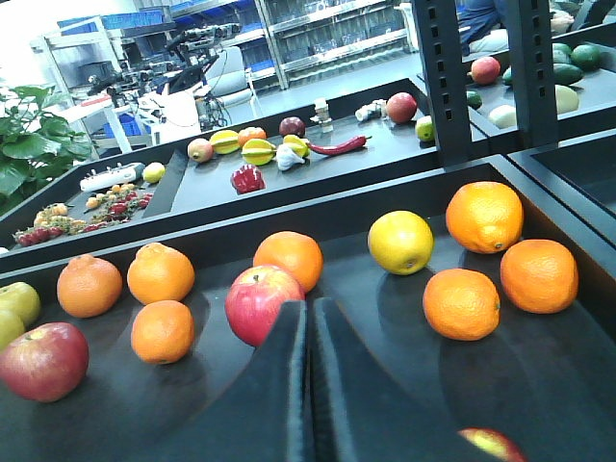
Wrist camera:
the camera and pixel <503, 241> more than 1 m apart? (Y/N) N
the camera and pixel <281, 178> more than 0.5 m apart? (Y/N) Y
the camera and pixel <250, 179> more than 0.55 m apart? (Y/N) Y
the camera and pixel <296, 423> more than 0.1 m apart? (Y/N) N
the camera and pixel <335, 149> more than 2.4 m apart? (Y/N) N
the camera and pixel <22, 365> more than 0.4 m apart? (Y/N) Y
